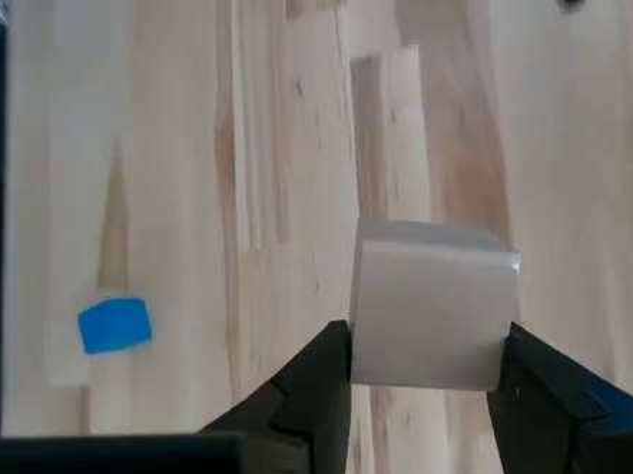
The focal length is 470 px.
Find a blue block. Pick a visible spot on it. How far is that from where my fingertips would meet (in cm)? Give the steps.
Where the fingertips would meet: pixel (415, 338), depth ≈ 10.9 cm
Blue block: pixel (115, 328), depth ≈ 30.9 cm
Forward = object depth − fingertip depth = 30.9 − 10.9 = 20.0 cm
Right of the fingertips ≈ -18.2 cm
Down from the fingertips ≈ 2.8 cm
Total distance = √(forward² + right² + down²) = √(20.0² + (-18.2)² + 2.8²) = 27.2 cm
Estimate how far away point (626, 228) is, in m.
0.237
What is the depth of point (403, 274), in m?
0.087
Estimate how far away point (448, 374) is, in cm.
9.1
